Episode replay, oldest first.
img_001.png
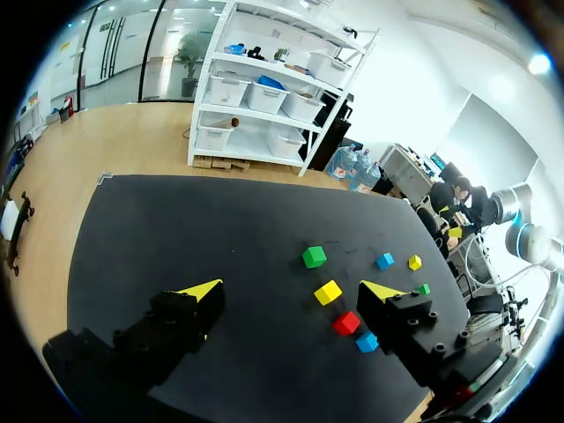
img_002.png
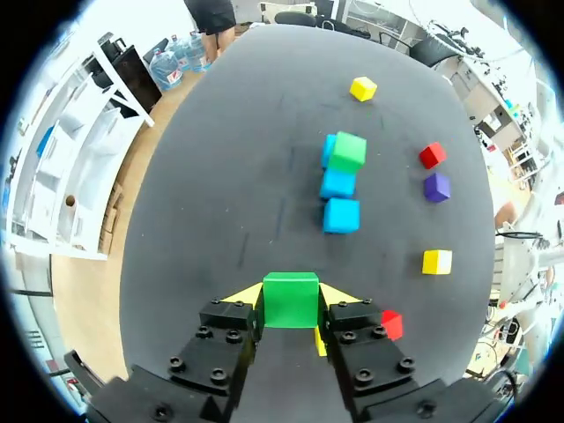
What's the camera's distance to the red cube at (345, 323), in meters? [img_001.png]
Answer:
0.25 metres.
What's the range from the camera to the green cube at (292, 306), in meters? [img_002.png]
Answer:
0.09 metres.
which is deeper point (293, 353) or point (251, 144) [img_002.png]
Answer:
Point (251, 144).
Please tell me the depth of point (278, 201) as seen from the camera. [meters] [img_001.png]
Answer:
0.42 metres.
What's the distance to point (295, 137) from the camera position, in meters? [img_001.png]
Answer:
1.64 metres.
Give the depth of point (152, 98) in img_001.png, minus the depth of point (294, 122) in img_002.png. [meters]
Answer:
1.64 metres.
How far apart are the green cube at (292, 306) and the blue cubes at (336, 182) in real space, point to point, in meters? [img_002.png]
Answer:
0.13 metres.
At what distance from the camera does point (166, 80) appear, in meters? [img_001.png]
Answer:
1.80 metres.
